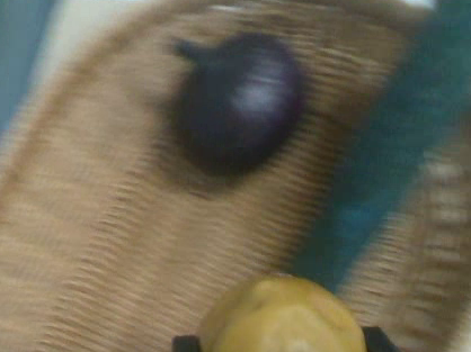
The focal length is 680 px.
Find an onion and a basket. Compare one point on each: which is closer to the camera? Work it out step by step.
Onion: at (239, 97), depth ≈ 35.5 cm
Basket: at (53, 322), depth ≈ 41.6 cm
Comparison: 35.5 < 41.6
Closer to the camera: onion
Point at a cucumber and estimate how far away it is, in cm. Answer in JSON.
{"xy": [412, 144], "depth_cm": 30.2}
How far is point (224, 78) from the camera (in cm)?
35.6
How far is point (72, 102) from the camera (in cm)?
40.5
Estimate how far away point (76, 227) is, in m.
0.42
